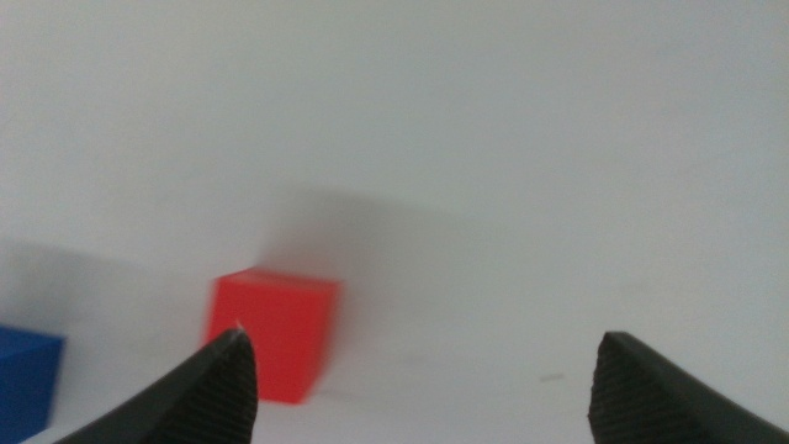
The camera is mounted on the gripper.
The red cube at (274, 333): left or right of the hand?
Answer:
left
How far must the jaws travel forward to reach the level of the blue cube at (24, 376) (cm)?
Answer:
12.6
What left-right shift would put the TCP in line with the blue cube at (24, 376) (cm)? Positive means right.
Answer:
-18.6
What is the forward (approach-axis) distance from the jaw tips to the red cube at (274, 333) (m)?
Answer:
0.085
